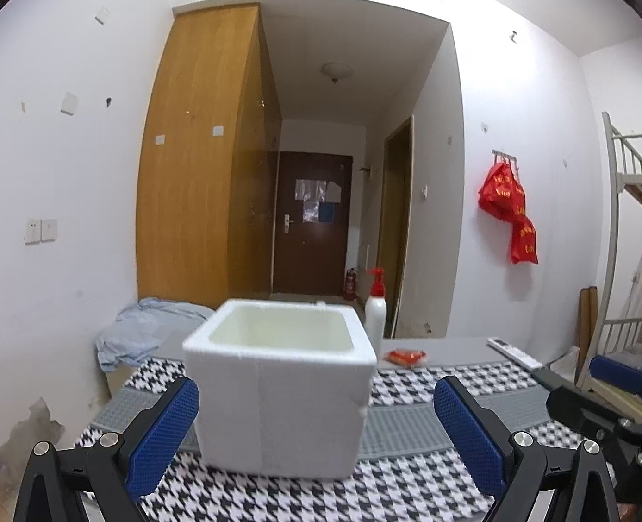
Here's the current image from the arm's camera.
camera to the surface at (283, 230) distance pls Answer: 4.06 m
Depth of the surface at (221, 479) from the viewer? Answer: 0.24 m
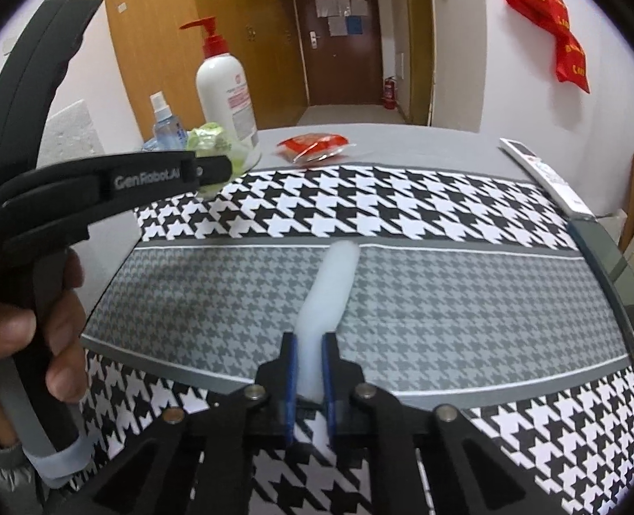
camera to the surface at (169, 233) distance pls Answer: 0.23 m
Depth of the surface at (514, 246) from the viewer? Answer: 0.18 m
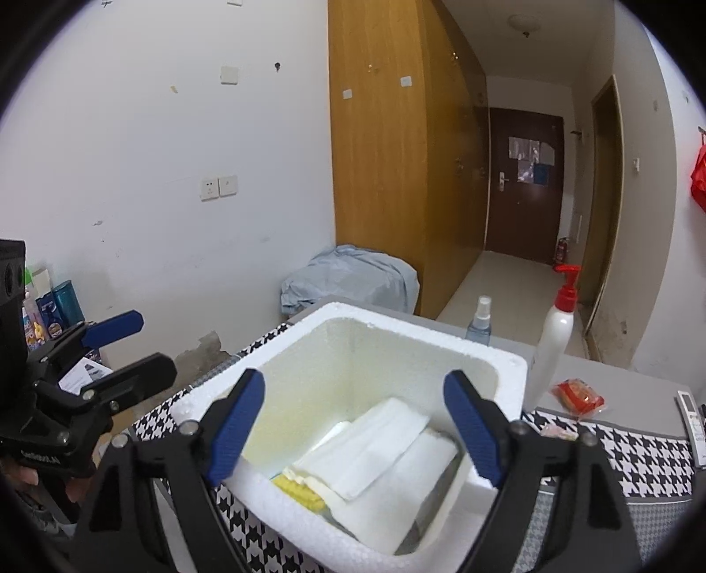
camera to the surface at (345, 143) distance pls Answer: 1.38 m
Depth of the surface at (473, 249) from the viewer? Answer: 2.74 m
